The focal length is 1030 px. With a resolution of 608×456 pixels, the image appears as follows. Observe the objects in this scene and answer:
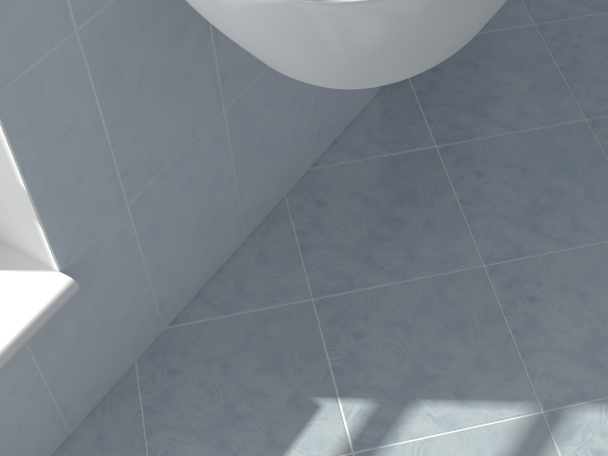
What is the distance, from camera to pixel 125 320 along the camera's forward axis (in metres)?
1.75

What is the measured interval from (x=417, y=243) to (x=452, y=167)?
0.22m

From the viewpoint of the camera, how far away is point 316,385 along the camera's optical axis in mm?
1778

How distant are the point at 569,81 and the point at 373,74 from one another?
112 centimetres

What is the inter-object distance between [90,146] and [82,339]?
0.34m

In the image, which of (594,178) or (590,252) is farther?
(594,178)

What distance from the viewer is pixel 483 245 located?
77.4 inches

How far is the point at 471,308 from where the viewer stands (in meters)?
1.87

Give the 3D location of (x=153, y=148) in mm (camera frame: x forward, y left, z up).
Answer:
(1628, 232, 122)

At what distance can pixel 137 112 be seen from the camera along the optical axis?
1558 millimetres

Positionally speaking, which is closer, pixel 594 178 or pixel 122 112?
pixel 122 112

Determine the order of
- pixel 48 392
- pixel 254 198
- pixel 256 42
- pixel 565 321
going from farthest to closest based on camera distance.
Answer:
pixel 254 198, pixel 565 321, pixel 48 392, pixel 256 42

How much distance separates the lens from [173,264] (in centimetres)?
181

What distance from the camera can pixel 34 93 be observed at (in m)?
1.36

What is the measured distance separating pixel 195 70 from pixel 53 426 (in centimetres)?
62

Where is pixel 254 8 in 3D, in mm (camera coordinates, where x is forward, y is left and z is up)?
(1143, 53, 237)

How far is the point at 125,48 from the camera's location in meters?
1.48

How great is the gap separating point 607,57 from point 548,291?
697 mm

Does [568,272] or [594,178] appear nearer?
[568,272]

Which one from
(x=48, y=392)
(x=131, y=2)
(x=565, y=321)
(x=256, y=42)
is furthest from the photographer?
(x=565, y=321)

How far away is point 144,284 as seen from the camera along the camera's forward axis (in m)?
1.76

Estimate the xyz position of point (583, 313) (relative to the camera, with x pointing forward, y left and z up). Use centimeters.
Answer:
(184, -51, -15)

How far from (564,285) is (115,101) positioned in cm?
89
